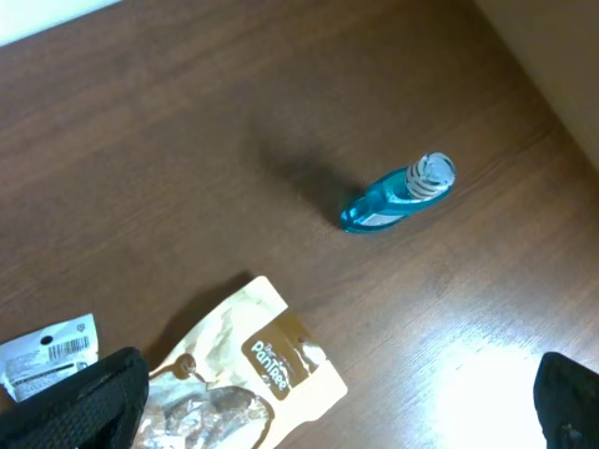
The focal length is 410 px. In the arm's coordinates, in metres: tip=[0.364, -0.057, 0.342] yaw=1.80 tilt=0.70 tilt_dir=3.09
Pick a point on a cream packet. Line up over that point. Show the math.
Cream packet: pixel (245, 382)
Where the gripper would land: (269, 332)
Gap right in the image ≈ -0.021 m
Gap up in the image ≈ -0.045 m
Image right, in the arm's axes = (cos(yaw), sin(yaw)) = (cos(1.80), sin(1.80)) = (-0.227, 0.974)
Image up, in the arm's axes = (-sin(yaw), cos(yaw)) = (-0.974, -0.227)
Move = gap right × image right + gap up × image up = -0.021 × (-0.227, 0.974) + (-0.045) × (-0.974, -0.227) = (0.049, -0.010) m
Goal = tip + move = (0.364, -0.057) + (0.049, -0.010) = (0.413, -0.067) m
Distance to move = √(0.049² + (-0.010)²) = 0.050 m
Lined up before moving (within 0.02 m)? 0.050 ≥ 0.02, so no
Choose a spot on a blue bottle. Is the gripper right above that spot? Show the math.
Blue bottle: pixel (413, 186)
Where the gripper would land: (269, 332)
Gap right in the image ≈ 0.105 m
Gap up in the image ≈ 0.118 m
Image right, in the arm's axes = (cos(yaw), sin(yaw)) = (cos(1.80), sin(1.80)) = (-0.227, 0.974)
Image up, in the arm's axes = (-sin(yaw), cos(yaw)) = (-0.974, -0.227)
Move = gap right × image right + gap up × image up = 0.105 × (-0.227, 0.974) + 0.118 × (-0.974, -0.227) = (-0.139, 0.075) m
Goal = tip + move = (0.364, -0.057) + (-0.139, 0.075) = (0.225, 0.018) m
Distance to move = √((-0.139)² + 0.075²) = 0.158 m
Lined up (within 0.02 m)? 0.158 ≥ 0.02, so no
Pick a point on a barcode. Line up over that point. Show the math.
Barcode: pixel (73, 347)
Where the gripper would land: (269, 332)
Gap right in the image ≈ -0.180 m
Gap up in the image ≈ -0.014 m
Image right, in the arm's axes = (cos(yaw), sin(yaw)) = (cos(1.80), sin(1.80)) = (-0.227, 0.974)
Image up, in the arm's axes = (-sin(yaw), cos(yaw)) = (-0.974, -0.227)
Move = gap right × image right + gap up × image up = -0.180 × (-0.227, 0.974) + (-0.014) × (-0.974, -0.227) = (0.054, -0.172) m
Goal = tip + move = (0.364, -0.057) + (0.054, -0.172) = (0.418, -0.229) m
Distance to move = √(0.054² + (-0.172)²) = 0.180 m
Lined up before moving (within 0.02 m)? 0.180 ≥ 0.02, so no
